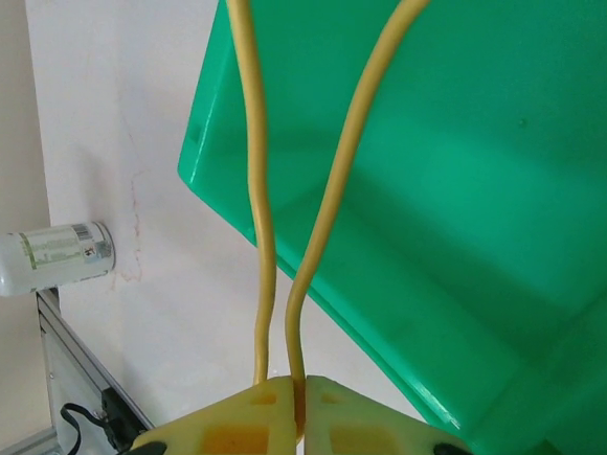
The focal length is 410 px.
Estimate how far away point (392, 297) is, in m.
0.143
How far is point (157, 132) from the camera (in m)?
0.273
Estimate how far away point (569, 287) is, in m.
0.127
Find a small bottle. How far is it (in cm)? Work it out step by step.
Location: (29, 262)
Edge pixels: (31, 232), (41, 289)
Size in pixels = √((41 − 31)² + (289 − 232)²) = 58 px
Actual size ≈ 4.5 cm
Depth = focal length × actual size / size in pixels = 410 × 4.5 / 58 = 31.8 cm
